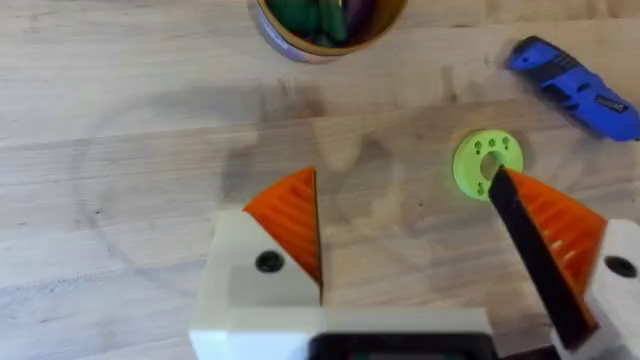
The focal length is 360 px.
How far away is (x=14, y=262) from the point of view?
288mm

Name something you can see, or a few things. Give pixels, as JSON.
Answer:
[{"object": "bucket", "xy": [325, 24]}]
